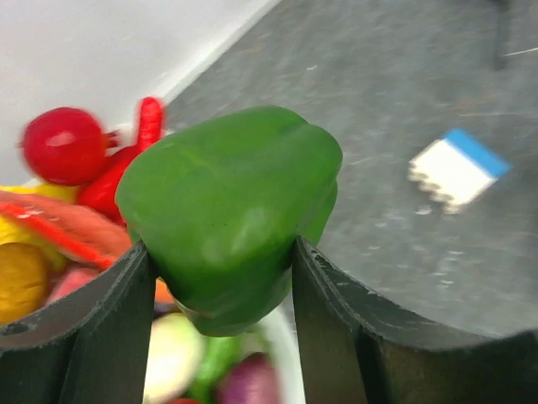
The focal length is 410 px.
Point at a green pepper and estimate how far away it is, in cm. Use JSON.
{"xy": [227, 190], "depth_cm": 12.4}
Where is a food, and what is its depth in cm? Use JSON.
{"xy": [9, 288], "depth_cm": 30.8}
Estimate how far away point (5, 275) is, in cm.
30.9
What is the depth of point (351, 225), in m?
0.447
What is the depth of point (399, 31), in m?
0.515
